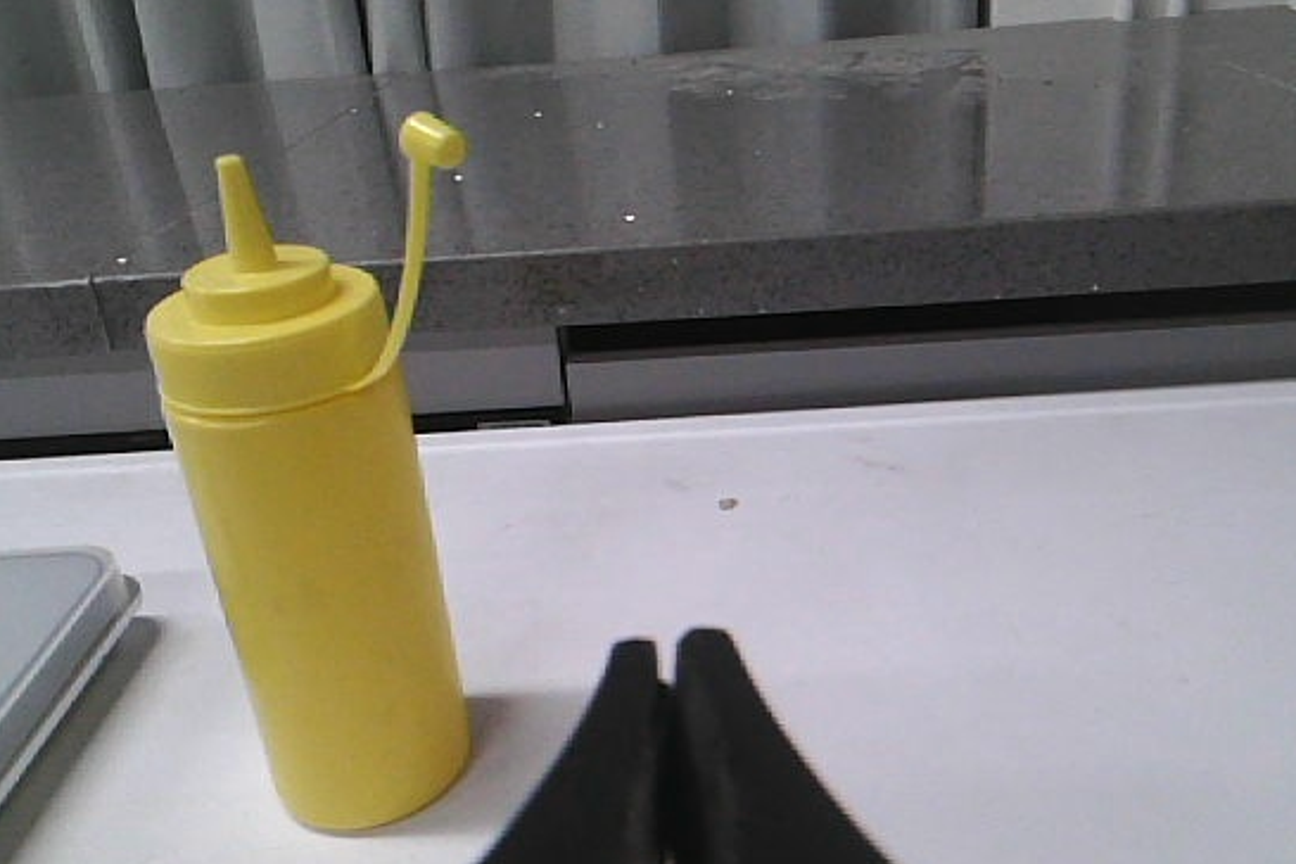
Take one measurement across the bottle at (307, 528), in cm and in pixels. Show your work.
True size: about 17.8 cm
Edges: (306, 248), (310, 828)
Apparent size = sqrt((310 - 306)^2 + (828 - 248)^2) = 580 px
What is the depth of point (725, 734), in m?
0.09
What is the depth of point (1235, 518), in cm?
48.1
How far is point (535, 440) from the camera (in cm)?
60.0
